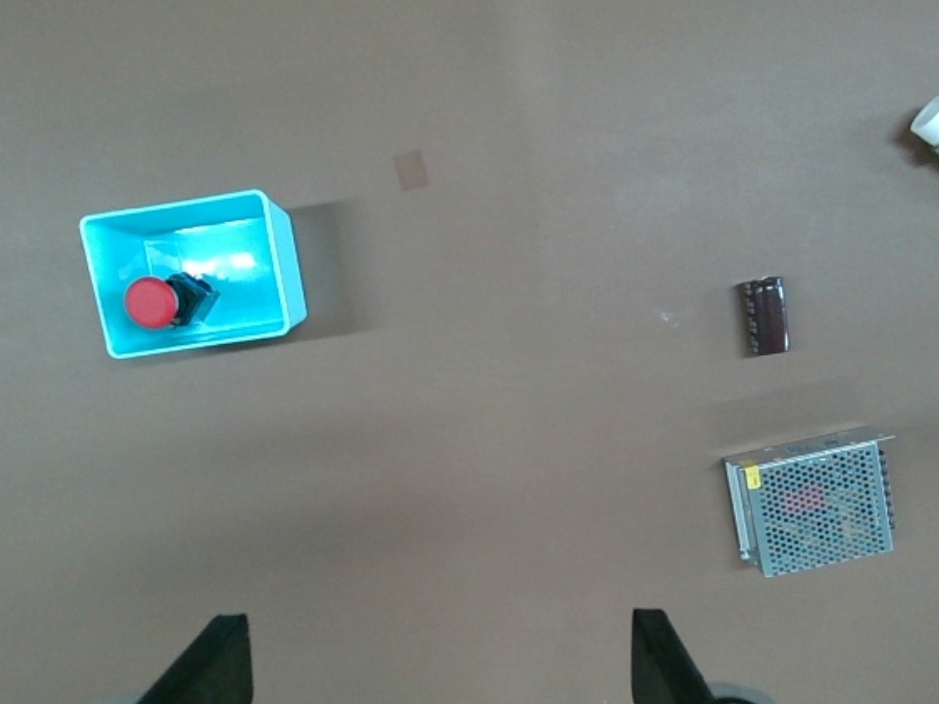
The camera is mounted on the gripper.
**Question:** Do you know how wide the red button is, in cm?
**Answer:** 3.8 centimetres.

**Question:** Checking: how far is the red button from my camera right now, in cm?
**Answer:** 47.9 centimetres.

